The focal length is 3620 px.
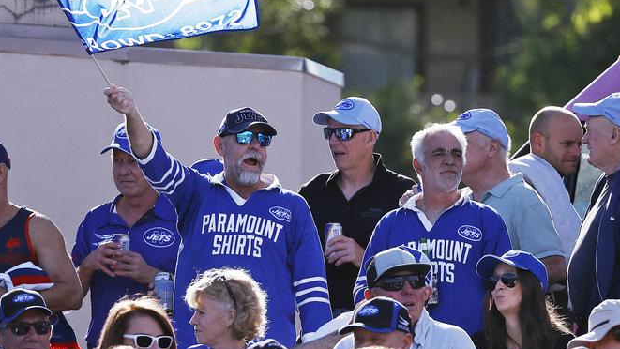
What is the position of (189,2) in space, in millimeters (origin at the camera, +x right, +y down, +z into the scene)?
(-621, -883, 18583)

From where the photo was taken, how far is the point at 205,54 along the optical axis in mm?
25301

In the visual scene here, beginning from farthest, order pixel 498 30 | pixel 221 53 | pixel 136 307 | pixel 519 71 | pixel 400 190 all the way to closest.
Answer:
1. pixel 498 30
2. pixel 519 71
3. pixel 221 53
4. pixel 400 190
5. pixel 136 307

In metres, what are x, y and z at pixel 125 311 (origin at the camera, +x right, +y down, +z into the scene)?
(-0.81, 0.60, 15.86)

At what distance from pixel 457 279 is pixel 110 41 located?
7.58 ft

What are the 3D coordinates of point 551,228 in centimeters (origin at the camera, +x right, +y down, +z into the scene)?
(125, 28, 1877)

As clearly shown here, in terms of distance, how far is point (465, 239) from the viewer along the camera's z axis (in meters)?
17.4

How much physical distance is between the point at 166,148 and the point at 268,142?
6700 millimetres

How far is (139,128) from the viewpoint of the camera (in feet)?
56.5

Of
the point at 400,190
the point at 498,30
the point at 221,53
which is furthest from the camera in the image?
the point at 498,30

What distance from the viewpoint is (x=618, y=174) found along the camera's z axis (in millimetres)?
17653

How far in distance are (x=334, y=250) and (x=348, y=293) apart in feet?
1.55

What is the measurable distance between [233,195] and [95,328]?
1503mm

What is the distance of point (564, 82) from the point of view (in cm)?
5194

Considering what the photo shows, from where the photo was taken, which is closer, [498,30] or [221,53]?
[221,53]

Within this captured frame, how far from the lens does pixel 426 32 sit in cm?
7087

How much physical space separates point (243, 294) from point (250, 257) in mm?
1415

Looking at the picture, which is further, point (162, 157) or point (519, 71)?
point (519, 71)

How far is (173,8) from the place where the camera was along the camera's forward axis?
18518 millimetres

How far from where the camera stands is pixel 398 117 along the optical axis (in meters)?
54.5

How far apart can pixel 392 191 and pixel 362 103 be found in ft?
1.70

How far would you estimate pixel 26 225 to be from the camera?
61.0 ft

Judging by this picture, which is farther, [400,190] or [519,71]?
[519,71]
